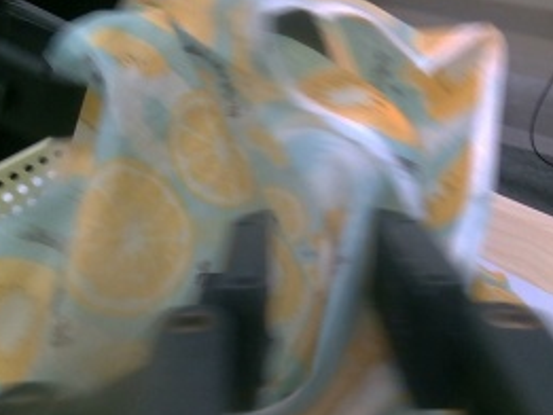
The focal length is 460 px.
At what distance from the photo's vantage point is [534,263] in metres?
0.389

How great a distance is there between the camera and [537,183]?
4.419 ft

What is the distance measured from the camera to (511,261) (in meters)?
0.393

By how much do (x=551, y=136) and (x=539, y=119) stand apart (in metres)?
0.080

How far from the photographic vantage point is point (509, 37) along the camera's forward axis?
1.331 meters

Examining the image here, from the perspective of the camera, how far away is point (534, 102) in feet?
5.095

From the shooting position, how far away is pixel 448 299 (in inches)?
2.89

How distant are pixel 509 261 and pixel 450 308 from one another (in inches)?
14.38

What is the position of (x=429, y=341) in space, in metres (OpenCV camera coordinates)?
(0.025, 0.022, 0.075)

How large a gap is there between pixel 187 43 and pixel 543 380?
14.4cm

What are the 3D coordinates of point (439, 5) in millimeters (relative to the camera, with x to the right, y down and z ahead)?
(497, -615, 1406)

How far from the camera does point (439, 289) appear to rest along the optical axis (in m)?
0.074

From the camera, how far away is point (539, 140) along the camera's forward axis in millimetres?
1485

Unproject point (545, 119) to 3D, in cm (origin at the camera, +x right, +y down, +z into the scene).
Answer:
(89.3, -29.1, 151.8)

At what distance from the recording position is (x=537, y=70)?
134.2 cm
